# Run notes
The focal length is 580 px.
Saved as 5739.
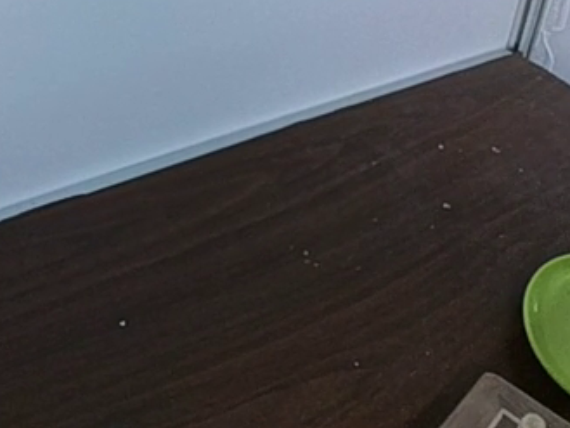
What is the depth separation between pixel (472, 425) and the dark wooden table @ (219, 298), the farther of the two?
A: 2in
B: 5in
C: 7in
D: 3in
D
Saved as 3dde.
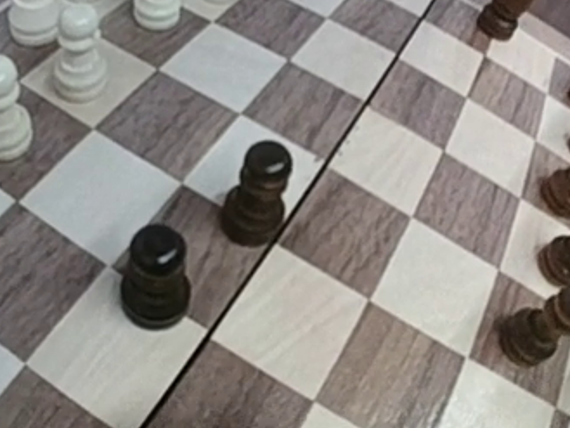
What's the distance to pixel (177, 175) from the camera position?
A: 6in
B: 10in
A
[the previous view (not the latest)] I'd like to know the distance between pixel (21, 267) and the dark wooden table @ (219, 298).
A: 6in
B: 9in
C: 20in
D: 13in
A
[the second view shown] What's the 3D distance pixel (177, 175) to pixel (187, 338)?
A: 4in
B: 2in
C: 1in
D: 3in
B
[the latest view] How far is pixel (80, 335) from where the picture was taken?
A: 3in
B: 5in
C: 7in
B
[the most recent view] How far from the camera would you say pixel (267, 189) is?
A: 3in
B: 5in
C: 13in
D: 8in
B
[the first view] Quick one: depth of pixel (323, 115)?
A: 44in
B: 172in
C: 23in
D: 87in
C
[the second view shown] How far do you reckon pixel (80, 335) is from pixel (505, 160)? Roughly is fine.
6in.
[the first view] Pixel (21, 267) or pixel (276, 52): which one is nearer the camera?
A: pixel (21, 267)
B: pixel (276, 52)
A
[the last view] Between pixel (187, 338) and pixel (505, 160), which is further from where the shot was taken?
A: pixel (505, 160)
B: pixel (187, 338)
A
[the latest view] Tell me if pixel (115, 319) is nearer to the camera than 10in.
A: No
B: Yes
B
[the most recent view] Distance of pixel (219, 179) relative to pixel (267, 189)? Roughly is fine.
1in.
